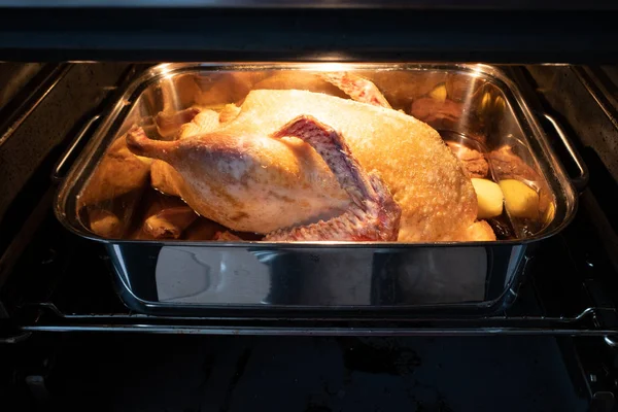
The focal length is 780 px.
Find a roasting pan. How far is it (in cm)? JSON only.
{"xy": [327, 265], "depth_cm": 54.5}
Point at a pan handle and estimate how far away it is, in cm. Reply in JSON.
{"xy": [574, 156], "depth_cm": 58.1}
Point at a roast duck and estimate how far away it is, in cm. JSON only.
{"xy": [317, 169], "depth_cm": 58.5}
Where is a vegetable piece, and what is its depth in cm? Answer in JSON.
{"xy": [488, 198], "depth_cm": 65.4}
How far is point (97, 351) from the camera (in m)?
0.631
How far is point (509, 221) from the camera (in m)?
0.653
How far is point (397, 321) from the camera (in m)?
0.580
